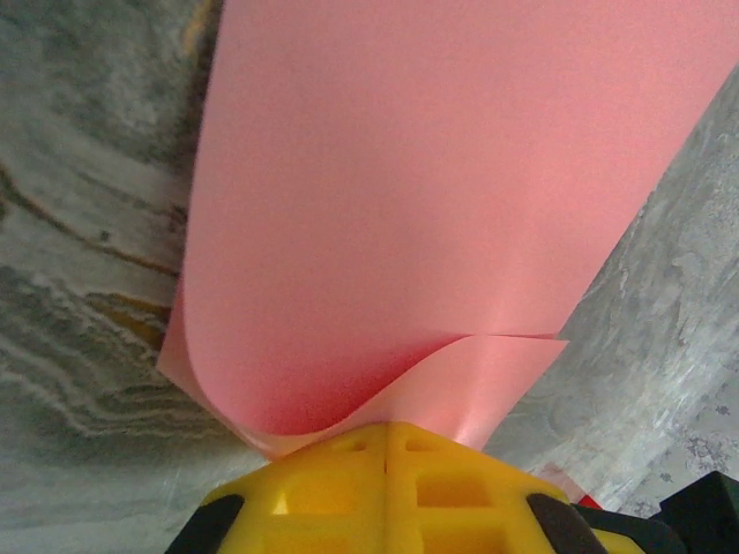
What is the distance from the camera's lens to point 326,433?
0.079 meters

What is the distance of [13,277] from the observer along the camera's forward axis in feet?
0.128

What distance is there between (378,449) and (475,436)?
0.057 meters

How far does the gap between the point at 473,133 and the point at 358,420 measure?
0.176 feet

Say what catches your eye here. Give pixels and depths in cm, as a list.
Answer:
- sheet (439, 173): 6.5 cm

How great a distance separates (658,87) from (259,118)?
0.083 meters

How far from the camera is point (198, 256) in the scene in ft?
0.159

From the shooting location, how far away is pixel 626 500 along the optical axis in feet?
1.811

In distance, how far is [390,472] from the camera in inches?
2.68

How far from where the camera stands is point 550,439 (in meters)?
0.179

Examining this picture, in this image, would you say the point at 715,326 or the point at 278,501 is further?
the point at 715,326

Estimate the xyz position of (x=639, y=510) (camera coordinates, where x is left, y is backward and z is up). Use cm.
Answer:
(-35.1, -59.5, -31.0)

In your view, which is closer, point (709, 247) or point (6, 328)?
point (6, 328)

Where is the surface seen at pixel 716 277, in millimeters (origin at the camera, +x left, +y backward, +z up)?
(-154, -202, 0)

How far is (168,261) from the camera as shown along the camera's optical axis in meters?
0.047

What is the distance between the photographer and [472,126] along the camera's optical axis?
6.4 centimetres

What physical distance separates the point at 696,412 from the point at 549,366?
49.4 centimetres

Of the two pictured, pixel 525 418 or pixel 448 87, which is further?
pixel 525 418
